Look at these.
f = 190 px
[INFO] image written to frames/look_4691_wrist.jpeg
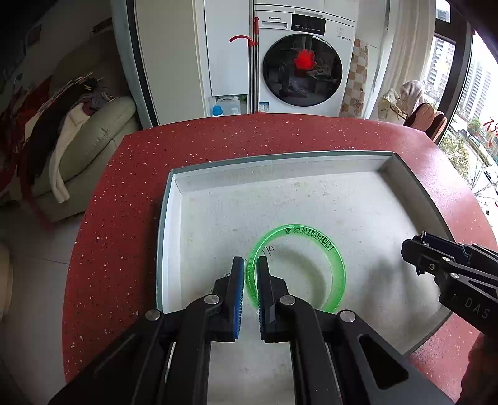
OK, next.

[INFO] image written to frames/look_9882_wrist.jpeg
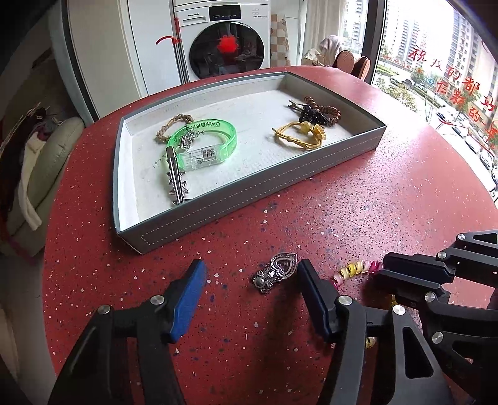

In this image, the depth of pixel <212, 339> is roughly 10.0 centimetres.
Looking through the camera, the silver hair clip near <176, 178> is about 15.3 centimetres away.
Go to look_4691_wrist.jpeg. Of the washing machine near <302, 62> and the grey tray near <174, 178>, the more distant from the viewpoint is the washing machine.
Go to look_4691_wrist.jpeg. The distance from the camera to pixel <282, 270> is 15.0 centimetres.
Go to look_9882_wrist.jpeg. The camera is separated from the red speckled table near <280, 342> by 9.8 centimetres.
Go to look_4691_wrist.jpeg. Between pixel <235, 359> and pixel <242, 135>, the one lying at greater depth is pixel <242, 135>.
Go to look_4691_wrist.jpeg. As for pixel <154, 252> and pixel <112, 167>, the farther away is pixel <112, 167>.
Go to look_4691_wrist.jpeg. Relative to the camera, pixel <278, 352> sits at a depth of 11.2 centimetres.
